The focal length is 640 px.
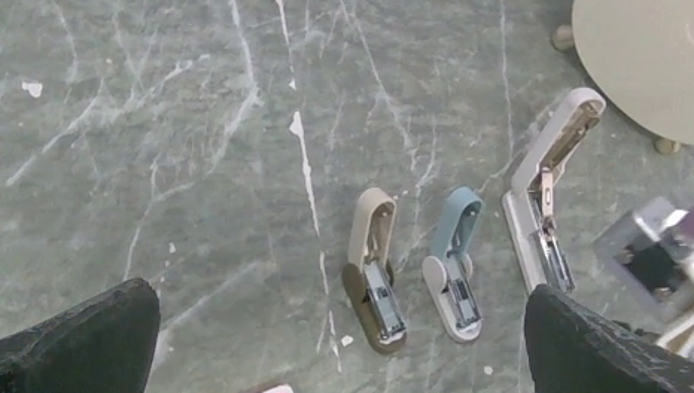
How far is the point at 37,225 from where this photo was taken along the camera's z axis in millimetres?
383

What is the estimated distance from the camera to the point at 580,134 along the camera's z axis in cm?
47.2

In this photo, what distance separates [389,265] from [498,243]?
107 millimetres

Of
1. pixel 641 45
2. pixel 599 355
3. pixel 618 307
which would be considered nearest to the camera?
pixel 599 355

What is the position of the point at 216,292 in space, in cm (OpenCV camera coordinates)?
(-8.2, 6.1, 40.8)

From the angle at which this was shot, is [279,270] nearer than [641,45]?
Yes

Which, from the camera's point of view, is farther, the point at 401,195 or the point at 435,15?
the point at 435,15

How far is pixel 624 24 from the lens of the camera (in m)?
0.577

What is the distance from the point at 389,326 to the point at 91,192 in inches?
8.21

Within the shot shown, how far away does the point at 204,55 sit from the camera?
480 millimetres

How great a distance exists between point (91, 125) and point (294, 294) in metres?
0.171

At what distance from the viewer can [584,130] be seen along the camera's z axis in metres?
0.473

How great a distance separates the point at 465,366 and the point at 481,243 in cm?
10.3

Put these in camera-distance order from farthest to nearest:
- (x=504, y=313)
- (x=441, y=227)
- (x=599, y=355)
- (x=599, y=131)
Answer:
(x=599, y=131), (x=504, y=313), (x=441, y=227), (x=599, y=355)

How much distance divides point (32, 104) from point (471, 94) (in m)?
0.352

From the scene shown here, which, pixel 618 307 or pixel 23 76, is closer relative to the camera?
pixel 23 76

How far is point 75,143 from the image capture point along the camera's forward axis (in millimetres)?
412

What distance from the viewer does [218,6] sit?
1.653ft

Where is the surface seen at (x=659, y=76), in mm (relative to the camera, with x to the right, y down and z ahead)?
(288, -110, 587)

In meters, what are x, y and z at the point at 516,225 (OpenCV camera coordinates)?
(0.138, 0.024, 0.519)

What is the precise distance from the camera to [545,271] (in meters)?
0.497

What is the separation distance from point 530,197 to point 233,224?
0.238 m

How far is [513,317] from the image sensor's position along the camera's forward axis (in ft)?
1.609
